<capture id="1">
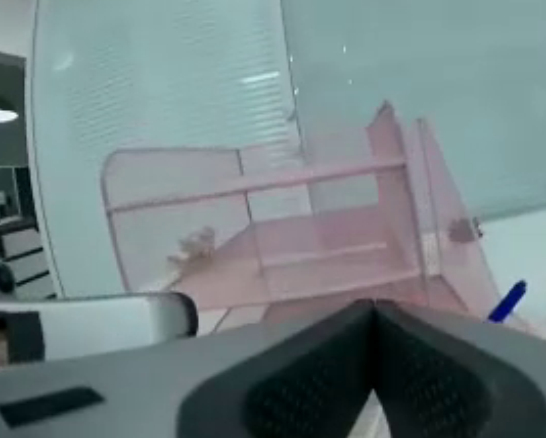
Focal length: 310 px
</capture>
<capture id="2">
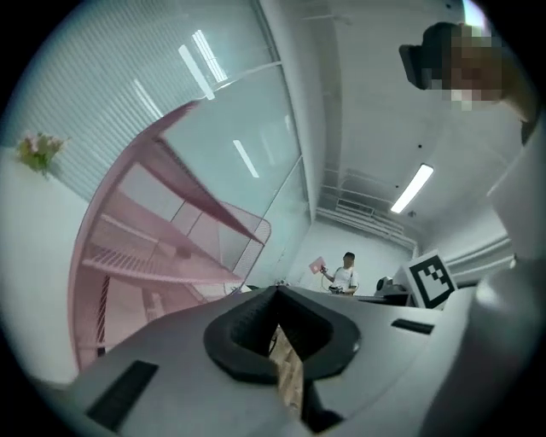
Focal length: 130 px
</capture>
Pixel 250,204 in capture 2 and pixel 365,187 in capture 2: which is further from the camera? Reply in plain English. Of pixel 250,204 in capture 2 and pixel 365,187 in capture 2, the camera is farther from pixel 365,187 in capture 2.
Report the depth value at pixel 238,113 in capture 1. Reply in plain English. The distance from the camera to pixel 238,113 in capture 1 is 0.860 metres.
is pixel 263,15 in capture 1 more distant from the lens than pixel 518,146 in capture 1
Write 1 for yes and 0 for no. 1
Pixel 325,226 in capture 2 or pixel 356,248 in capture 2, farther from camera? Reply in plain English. Out of pixel 325,226 in capture 2 and pixel 356,248 in capture 2, the one further from the camera is pixel 325,226 in capture 2.
